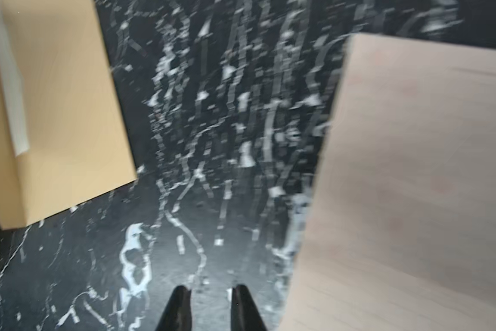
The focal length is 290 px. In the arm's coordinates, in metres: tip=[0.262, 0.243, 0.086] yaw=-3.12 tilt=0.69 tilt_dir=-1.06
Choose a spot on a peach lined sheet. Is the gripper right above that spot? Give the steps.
Peach lined sheet: pixel (460, 208)
Spot straight below the gripper: (260, 247)
Gap right in the picture ≈ 0.095 m
Gap up in the picture ≈ 0.024 m
Picture right, in the arm's axes = (cos(yaw), sin(yaw)) = (cos(-3.12), sin(-3.12)) = (-1.000, -0.022)
Picture up, in the arm's axes = (-sin(yaw), cos(yaw)) = (0.022, -1.000)
Move = gap right × picture right + gap up × picture up = 0.095 × (-1.000, -0.022) + 0.024 × (0.022, -1.000) = (-0.094, -0.026) m
Goal = tip + move = (0.262, 0.243) + (-0.094, -0.026) = (0.168, 0.217) m
Length of the move = √((-0.094)² + (-0.026)²) = 0.098 m
Lined up (within 0.02 m)? 0.098 ≥ 0.02, so no
